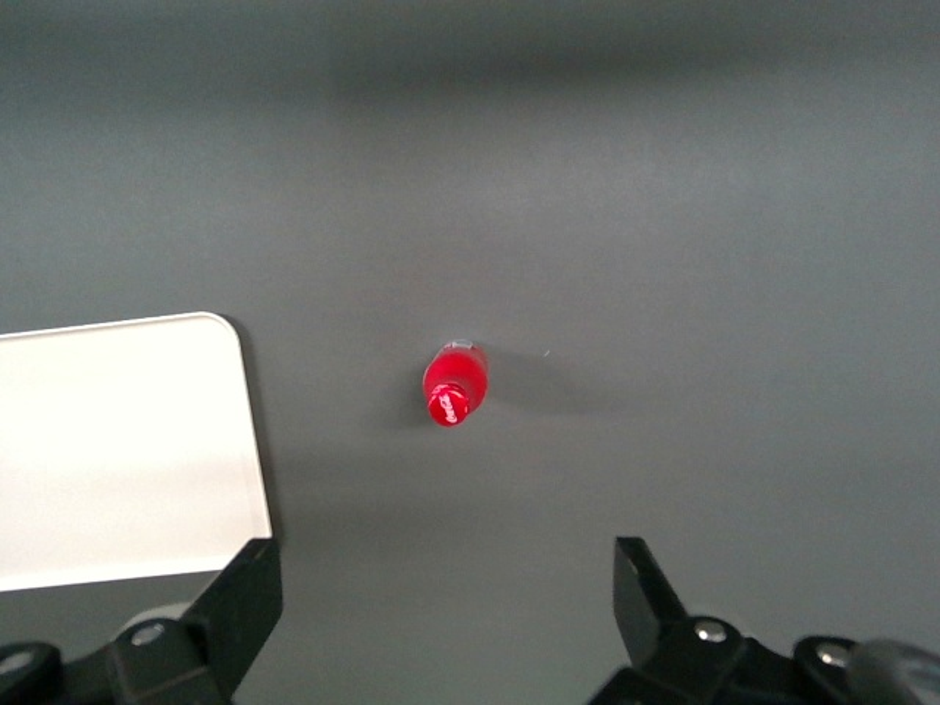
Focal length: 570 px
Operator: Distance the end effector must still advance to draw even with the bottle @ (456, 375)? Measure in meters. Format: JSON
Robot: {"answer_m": 0.262}
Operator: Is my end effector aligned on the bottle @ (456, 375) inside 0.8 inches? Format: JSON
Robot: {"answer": true}
